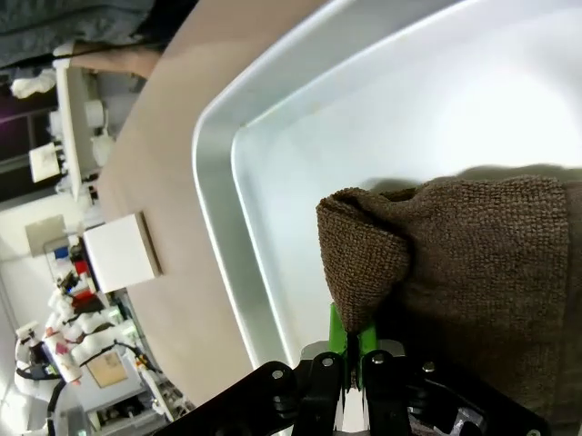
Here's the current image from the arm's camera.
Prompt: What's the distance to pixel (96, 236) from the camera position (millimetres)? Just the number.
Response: 464

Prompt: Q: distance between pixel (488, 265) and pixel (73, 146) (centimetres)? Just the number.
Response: 164.4

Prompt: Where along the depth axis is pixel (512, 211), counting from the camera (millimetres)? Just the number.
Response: 89

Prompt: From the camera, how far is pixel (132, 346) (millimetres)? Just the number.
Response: 2098

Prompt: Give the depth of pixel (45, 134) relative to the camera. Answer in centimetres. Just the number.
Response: 451.1

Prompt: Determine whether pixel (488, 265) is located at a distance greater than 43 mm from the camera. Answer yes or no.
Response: yes

